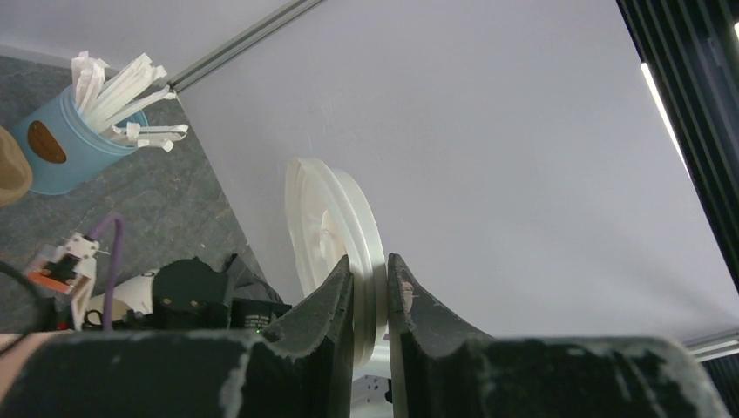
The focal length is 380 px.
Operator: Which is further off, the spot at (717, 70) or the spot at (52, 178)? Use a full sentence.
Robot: Between the spot at (717, 70) and the spot at (52, 178), the object deeper in the scene is the spot at (717, 70).
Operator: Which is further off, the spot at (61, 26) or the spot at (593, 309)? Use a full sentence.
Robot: Between the spot at (61, 26) and the spot at (593, 309), the object deeper in the scene is the spot at (593, 309).
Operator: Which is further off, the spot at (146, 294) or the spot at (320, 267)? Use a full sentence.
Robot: Between the spot at (146, 294) and the spot at (320, 267), the object deeper in the scene is the spot at (146, 294).
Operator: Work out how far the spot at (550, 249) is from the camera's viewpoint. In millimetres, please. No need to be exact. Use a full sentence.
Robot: From the lens, the spot at (550, 249) is about 820 millimetres away.
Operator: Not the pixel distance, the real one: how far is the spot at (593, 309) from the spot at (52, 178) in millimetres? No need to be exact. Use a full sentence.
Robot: The spot at (593, 309) and the spot at (52, 178) are 1009 millimetres apart.
